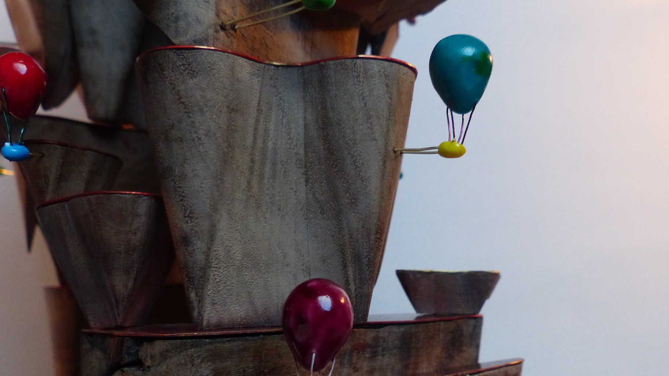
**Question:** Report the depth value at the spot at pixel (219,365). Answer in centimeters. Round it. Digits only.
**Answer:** 29

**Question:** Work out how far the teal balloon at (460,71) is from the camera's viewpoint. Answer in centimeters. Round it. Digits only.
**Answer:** 32

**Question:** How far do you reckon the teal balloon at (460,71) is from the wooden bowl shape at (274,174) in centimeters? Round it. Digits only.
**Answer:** 9

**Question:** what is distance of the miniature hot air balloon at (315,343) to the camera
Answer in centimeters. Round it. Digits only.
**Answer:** 27

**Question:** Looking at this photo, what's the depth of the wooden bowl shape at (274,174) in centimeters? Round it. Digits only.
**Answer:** 32

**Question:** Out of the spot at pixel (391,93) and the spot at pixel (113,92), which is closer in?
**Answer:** spot at pixel (391,93)

